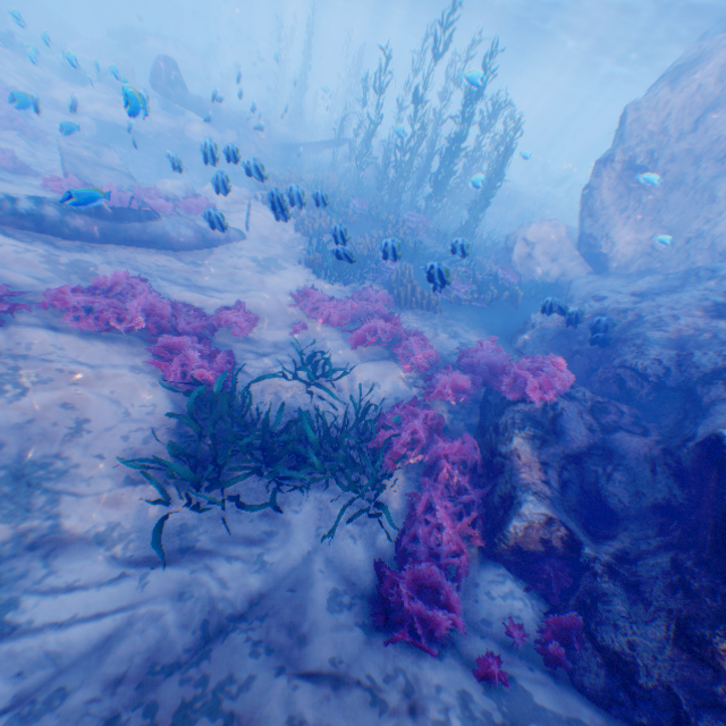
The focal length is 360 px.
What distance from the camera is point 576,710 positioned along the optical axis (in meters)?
3.71

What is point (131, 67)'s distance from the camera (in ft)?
79.4

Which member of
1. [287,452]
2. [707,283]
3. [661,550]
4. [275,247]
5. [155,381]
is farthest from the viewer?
[275,247]

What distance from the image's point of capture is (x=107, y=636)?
387 cm

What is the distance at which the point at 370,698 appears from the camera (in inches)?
137

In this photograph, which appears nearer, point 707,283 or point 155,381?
point 155,381

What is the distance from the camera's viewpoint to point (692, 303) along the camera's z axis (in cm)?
887

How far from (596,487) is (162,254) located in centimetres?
1173

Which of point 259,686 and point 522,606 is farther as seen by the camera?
point 522,606

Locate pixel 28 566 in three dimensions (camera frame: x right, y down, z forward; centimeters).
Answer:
(-374, 228, 407)

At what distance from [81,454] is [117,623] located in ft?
7.80

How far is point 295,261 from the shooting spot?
13.0 meters

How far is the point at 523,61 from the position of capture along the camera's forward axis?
41844mm

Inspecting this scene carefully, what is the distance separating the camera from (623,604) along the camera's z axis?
14.0ft

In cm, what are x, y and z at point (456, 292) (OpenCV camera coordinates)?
(310, -235, 1203)

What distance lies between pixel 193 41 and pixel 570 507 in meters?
65.6

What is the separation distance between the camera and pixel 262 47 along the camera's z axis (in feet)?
160

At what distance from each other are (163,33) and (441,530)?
67.3 metres

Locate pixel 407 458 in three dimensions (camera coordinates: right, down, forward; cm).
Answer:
(86, 184, 698)

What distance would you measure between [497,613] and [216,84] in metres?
44.2

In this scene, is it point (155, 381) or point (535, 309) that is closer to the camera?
point (155, 381)

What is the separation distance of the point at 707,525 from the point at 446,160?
583 inches

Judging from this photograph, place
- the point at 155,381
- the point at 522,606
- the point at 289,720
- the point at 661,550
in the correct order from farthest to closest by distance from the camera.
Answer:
the point at 155,381 > the point at 522,606 > the point at 661,550 > the point at 289,720
